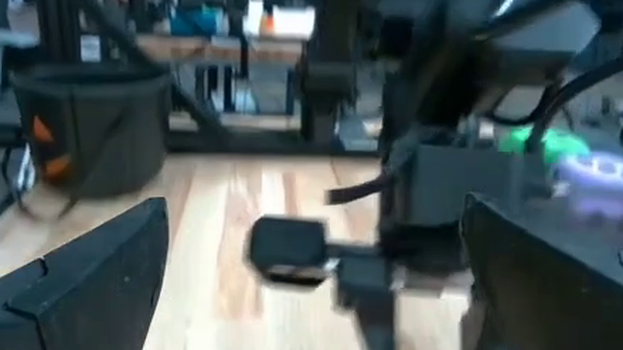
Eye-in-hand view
Prompt: is the spot at x=462, y=165 closer than 370 millimeters to the camera
Response: yes

Prompt: What's the z-distance of the spot at x=19, y=85 from the camera in millimeters? Roughly is fine. Digits only.
Response: 448

Prompt: Distance of the spot at x=421, y=286 from the lens in millimeters? Roughly is fine. Digits only.
Response: 239

Prompt: Now find how far the spot at x=462, y=165 is from the spot at x=143, y=33. Measure in millimeters. Roughly is fine. Digits only.
Response: 1651

Prompt: the spot at x=421, y=40 vs the spot at x=194, y=234, which is further away
Response: spot at x=194, y=234

Prompt: Where along the depth axis is the spot at x=139, y=271, counting from the camera in millimeters? Roughly is fine. Digits only.
Response: 87

Prompt: Estimate, in the real 3D scene, the distance from the spot at x=194, y=234 to the spot at x=19, y=85. Measure in millimeters. Roughly is fine. Digits only.
Response: 238

Prompt: What distance is the spot at x=143, y=33 from the camera at in millimeters? Roughly is fine. Digits only.
Response: 1610

